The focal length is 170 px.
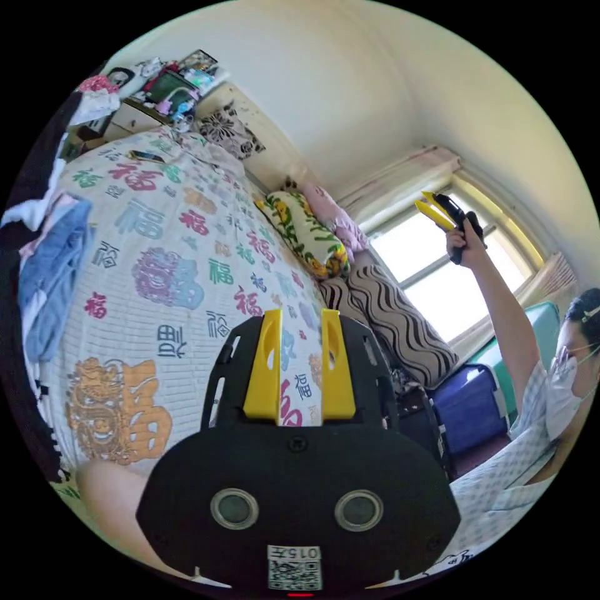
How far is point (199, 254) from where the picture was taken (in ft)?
1.594

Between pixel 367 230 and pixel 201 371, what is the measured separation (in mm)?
2172

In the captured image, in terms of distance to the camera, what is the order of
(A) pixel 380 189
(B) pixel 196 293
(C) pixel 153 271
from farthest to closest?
1. (A) pixel 380 189
2. (B) pixel 196 293
3. (C) pixel 153 271

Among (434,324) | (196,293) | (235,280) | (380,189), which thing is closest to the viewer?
(196,293)

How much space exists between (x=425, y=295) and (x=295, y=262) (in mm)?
1309

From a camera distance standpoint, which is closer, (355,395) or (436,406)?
(355,395)

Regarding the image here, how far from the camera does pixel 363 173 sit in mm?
1949

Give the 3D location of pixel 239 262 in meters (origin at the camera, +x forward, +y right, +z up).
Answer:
(0.649, -0.249, 0.174)

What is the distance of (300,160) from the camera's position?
166.2 cm

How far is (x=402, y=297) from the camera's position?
1.212 m

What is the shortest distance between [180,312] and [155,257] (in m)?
0.162

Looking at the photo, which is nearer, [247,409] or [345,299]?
[247,409]

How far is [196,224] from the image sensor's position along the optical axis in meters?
0.535

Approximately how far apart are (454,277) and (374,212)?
113.4cm

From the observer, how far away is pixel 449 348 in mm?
926

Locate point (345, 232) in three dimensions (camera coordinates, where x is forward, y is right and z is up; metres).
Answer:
(1.381, 0.356, 0.621)

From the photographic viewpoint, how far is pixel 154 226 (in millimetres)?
361

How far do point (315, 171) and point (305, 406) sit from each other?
2478mm

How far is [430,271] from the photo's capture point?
1.502m

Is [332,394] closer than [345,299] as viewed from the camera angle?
Yes

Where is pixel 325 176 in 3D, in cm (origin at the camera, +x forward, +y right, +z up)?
(196.7, 29.8, 174.2)

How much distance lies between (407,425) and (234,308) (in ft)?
2.942

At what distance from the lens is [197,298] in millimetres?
407
